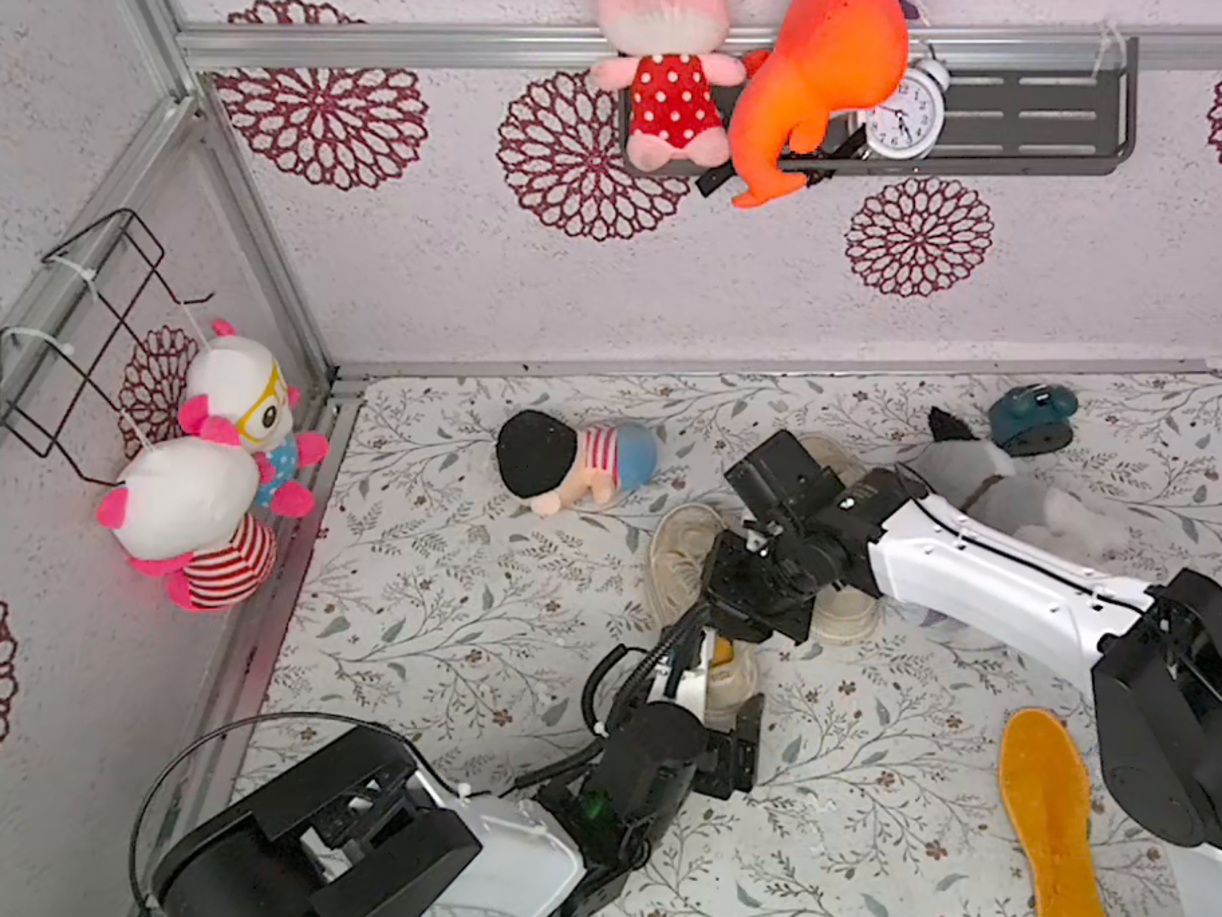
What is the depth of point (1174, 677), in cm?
51.9
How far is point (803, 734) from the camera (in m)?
0.935
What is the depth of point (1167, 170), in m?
1.084
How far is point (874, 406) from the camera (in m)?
1.205
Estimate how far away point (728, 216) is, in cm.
111.8
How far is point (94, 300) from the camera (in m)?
0.803
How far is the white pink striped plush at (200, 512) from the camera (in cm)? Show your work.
Endpoints: (140, 451), (261, 573)
Actual size ≈ 15.7 cm
Size in pixels = √((261 - 140)² + (573 - 451)²) = 172 px
Focal length ≈ 1000 px
Depth = focal length × actual size / size in pixels = 1000 × 15.7 / 172 = 91.3 cm
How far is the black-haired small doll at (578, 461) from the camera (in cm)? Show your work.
Endpoints: (496, 461), (659, 461)
Actual size ≈ 17.3 cm
Size in pixels = 659 - 496 = 163 px
Depth = focal length × actual size / size in pixels = 1000 × 17.3 / 163 = 106.1 cm
